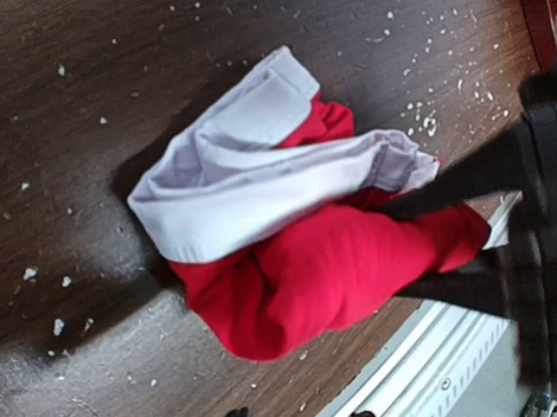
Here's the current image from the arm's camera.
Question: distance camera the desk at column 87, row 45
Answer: Roughly 10.4 cm.

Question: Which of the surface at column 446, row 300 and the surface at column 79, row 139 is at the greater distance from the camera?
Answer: The surface at column 446, row 300.

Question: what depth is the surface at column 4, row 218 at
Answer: Roughly 9.7 cm.

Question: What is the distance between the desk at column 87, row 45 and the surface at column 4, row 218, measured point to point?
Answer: Roughly 5.6 cm.

